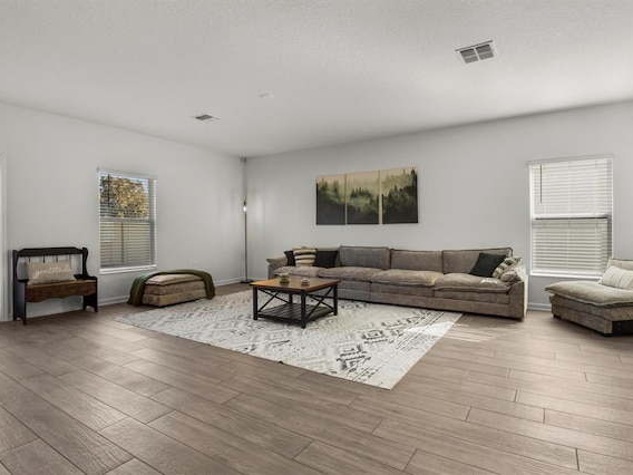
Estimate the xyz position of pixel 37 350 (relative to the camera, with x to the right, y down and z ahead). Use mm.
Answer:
(-2717, 1101, 3505)

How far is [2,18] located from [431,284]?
532 centimetres

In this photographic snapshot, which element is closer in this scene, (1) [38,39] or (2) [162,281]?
(1) [38,39]

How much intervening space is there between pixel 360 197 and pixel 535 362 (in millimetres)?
4315

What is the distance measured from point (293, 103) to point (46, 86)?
2.91 metres

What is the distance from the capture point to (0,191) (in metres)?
4.69

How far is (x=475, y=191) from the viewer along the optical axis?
5.76m

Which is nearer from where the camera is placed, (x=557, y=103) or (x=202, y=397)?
(x=202, y=397)

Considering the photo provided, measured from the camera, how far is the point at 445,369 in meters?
2.95

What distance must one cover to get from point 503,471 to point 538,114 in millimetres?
5180

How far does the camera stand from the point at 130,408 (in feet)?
7.67

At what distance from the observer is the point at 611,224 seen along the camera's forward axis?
4.87m

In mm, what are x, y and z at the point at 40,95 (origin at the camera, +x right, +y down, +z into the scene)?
(-3420, -1764, 4464)

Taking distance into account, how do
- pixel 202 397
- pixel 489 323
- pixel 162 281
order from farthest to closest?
pixel 162 281, pixel 489 323, pixel 202 397

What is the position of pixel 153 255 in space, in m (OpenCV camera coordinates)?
(-2.98, 0.33, 6.56)

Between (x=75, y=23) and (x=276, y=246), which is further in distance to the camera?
(x=276, y=246)

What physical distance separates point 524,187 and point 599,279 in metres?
1.59

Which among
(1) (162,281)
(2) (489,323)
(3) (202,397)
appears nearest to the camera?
(3) (202,397)

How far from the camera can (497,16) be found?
2.85 meters

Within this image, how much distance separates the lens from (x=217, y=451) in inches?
73.7

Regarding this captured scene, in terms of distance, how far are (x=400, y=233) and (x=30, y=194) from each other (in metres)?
5.68

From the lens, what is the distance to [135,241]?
6283 millimetres

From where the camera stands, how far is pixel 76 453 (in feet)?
6.16
